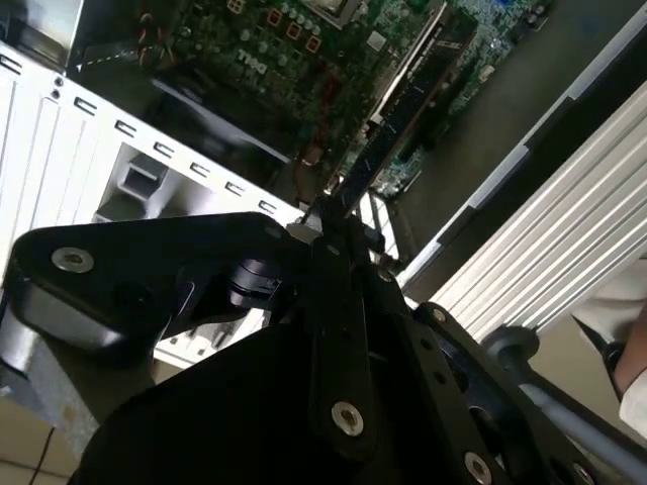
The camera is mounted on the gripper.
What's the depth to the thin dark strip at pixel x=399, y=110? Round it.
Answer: 16 cm.
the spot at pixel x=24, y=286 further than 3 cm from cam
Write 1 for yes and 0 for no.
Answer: 1
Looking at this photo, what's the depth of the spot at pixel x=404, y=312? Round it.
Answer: 11 cm.
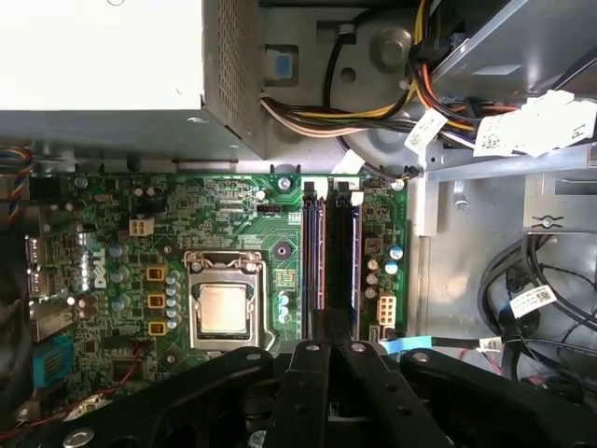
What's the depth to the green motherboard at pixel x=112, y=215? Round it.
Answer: 24 cm.
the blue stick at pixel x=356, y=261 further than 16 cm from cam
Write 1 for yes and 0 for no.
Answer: 1
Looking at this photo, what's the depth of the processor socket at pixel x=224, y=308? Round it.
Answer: 24 cm.
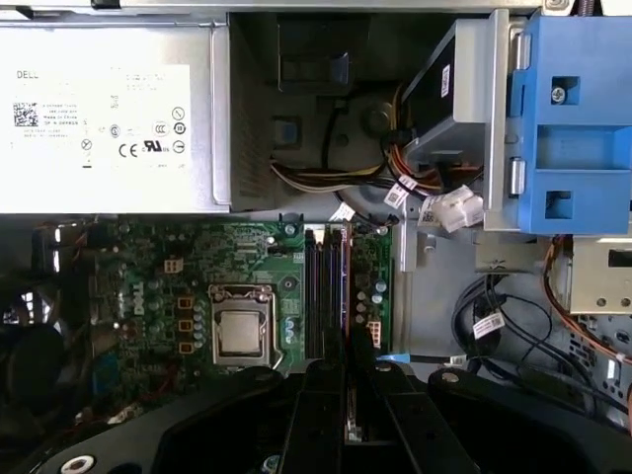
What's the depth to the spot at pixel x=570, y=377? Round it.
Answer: 30 cm.
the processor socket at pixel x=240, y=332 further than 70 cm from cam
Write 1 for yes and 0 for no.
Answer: 0
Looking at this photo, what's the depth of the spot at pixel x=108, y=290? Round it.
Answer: 32 cm.
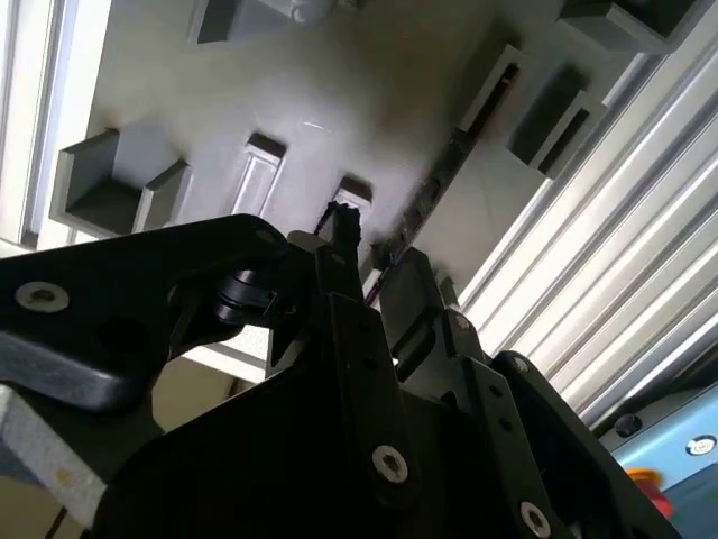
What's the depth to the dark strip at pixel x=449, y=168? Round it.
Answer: 20 cm.
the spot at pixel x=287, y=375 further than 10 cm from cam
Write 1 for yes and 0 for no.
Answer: 0
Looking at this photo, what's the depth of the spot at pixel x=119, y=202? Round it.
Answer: 21 cm.
